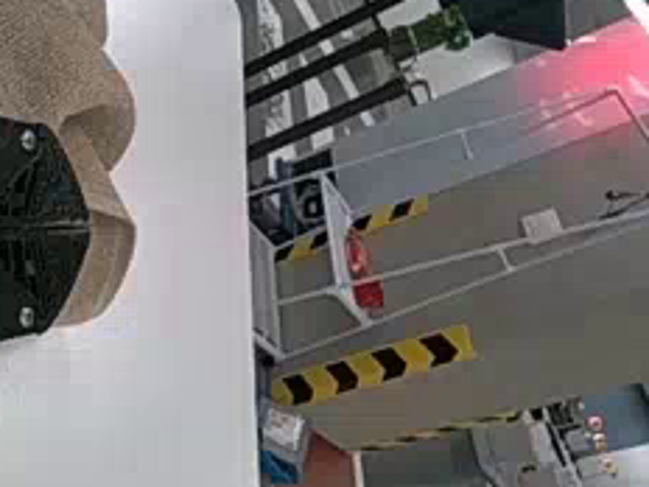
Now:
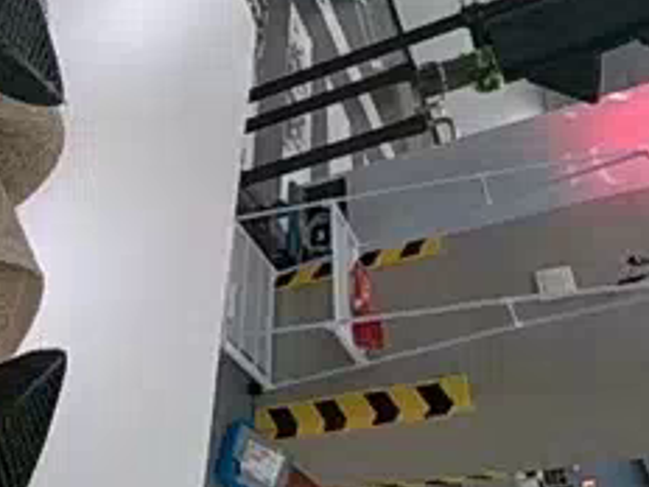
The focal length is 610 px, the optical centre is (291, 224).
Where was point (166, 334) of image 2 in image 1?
[209, 289]
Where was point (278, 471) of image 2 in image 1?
[299, 435]
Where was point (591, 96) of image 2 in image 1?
[559, 43]
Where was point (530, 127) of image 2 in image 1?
[502, 79]
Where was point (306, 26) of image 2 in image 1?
[273, 4]
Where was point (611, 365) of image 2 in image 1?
[601, 296]
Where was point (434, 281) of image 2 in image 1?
[427, 238]
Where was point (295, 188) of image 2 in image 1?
[282, 165]
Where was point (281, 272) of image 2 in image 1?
[279, 247]
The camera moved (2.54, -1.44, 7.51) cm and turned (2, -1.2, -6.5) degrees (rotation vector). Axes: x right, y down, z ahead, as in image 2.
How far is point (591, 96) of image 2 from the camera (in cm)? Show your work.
Same point in image 1: (559, 43)
Lens distortion: small
Without the rotation = (559, 43) rotated by (-2, 1.2, 6.5) degrees = (590, 96)
Shift in x = 590 − 591 = -1 px, too small to triangulate
Estimated depth ≈ 207.9 cm
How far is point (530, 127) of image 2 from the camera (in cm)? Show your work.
Same point in image 1: (502, 79)
Lens distortion: small
Without the rotation = (502, 79) rotated by (-2, 1.2, 6.5) degrees = (529, 126)
Shift in x = 529 − 530 = -1 px, too small to triangulate
Estimated depth ≈ 261.0 cm
